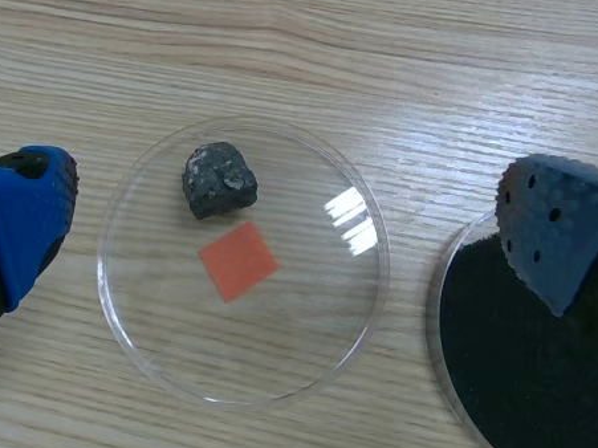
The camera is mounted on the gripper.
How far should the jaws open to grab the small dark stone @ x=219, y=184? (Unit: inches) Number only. 0.9
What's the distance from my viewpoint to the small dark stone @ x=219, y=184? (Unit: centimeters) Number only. 17.2
